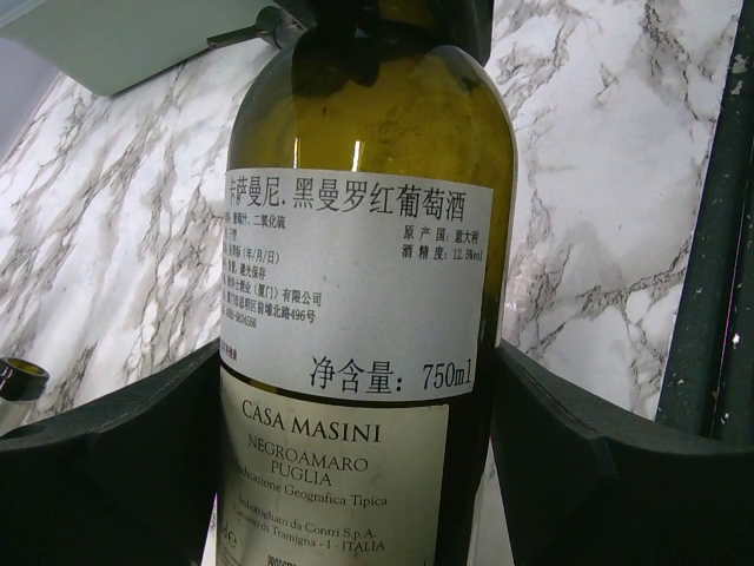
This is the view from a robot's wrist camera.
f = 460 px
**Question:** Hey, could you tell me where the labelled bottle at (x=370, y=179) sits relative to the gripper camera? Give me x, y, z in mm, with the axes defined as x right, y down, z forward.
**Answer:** (-2, -21, 90)

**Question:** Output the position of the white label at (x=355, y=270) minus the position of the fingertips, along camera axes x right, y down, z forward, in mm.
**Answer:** (2, -22, -58)

